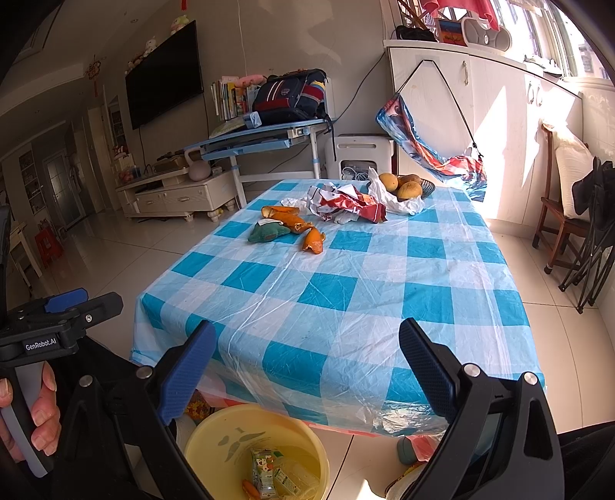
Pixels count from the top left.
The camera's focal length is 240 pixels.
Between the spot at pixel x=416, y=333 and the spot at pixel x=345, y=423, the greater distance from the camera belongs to the spot at pixel x=345, y=423.
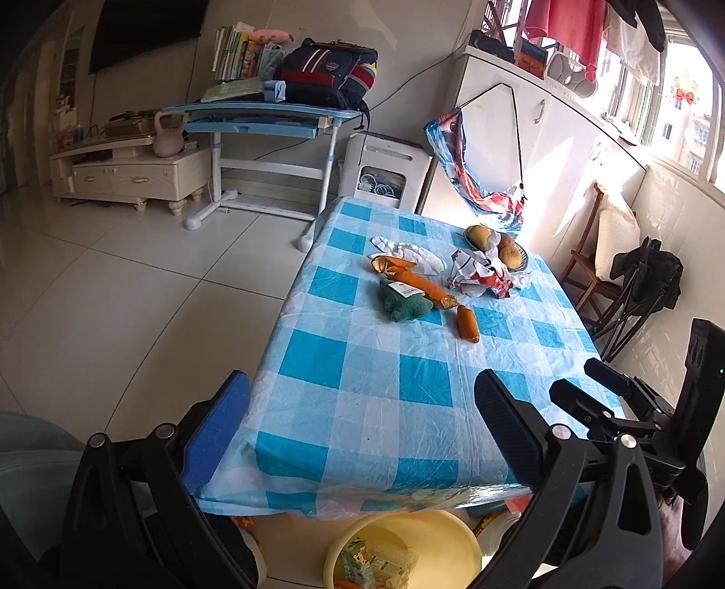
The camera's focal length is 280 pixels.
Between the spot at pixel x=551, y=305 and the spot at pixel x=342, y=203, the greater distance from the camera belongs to the spot at pixel x=342, y=203.
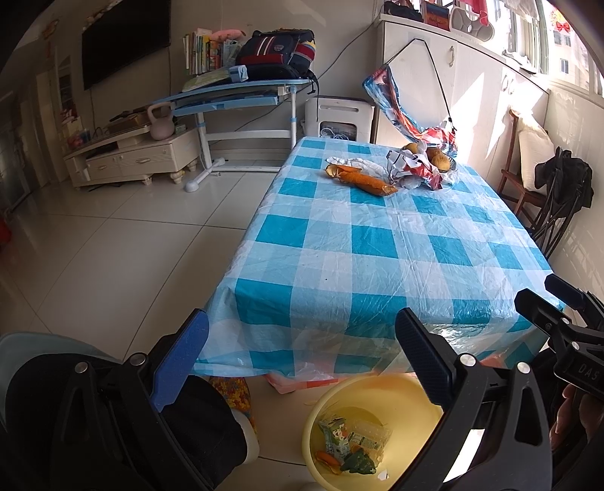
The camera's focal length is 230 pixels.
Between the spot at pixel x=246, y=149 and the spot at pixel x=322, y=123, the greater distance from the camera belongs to the spot at pixel x=246, y=149.
